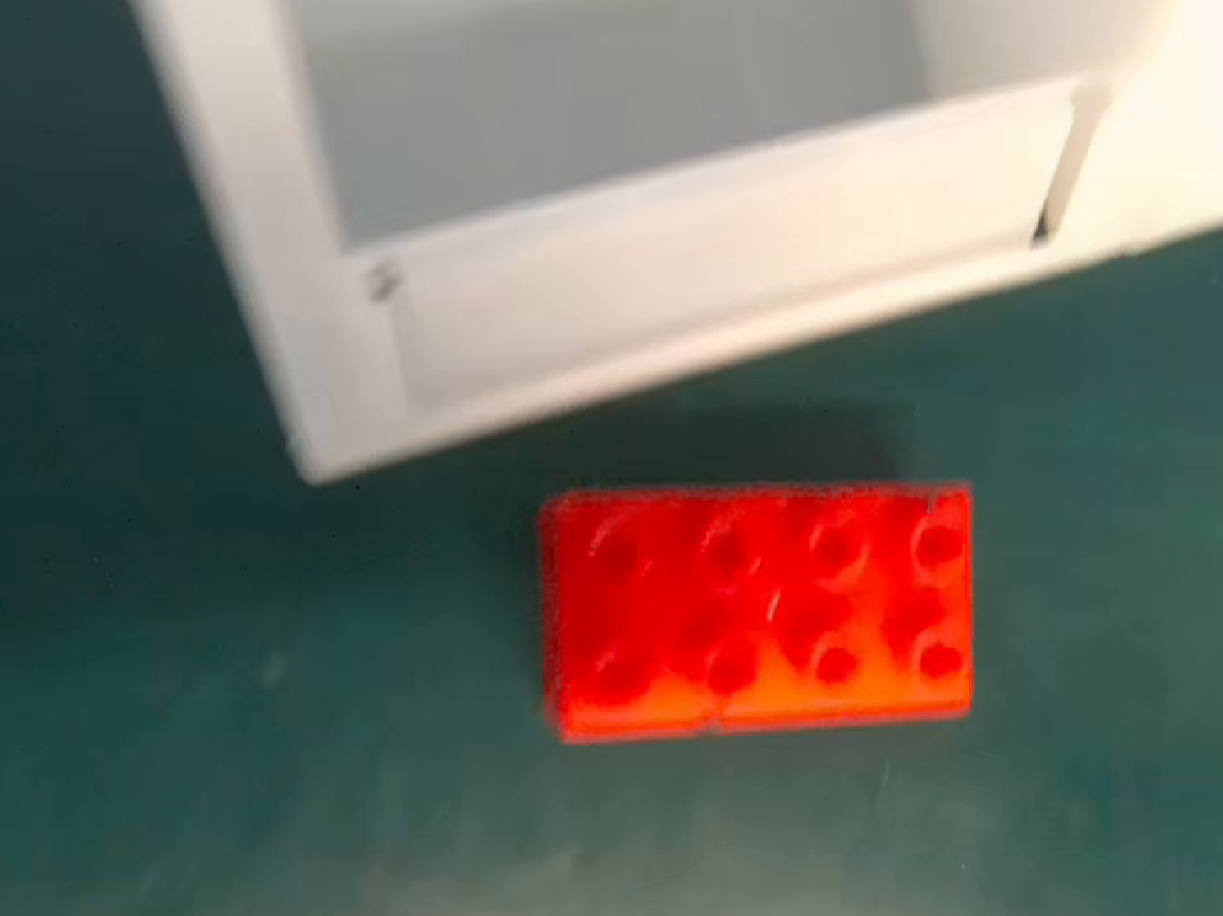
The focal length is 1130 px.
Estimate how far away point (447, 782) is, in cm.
17.6
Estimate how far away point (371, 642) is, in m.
0.173
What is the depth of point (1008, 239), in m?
0.158
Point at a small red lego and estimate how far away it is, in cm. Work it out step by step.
Location: (731, 607)
Edge pixels: (544, 618), (971, 606)
Apparent size = sqrt((971 - 544)**2 + (618 - 606)**2) = 427 px
Real size ~ 6.5 cm
Distance = focal length * real size / apparent size = 1130 * 6.5 / 427 = 17.2 cm
